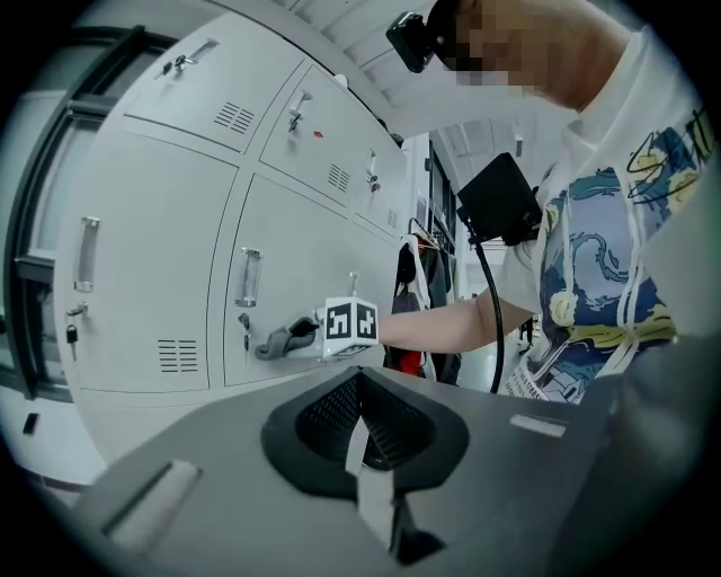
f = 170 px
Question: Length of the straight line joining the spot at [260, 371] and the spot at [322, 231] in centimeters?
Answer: 35.0

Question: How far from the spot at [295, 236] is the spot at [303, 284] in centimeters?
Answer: 11.0

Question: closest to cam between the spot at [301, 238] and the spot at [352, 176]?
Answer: spot at [301, 238]

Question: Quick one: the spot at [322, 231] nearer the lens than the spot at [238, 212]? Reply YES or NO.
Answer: NO

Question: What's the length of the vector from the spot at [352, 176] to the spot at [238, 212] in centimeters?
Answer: 33.9

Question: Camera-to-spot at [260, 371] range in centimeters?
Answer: 31.1

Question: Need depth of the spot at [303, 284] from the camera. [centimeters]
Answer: 37.8

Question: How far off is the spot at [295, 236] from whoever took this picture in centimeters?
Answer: 35.0

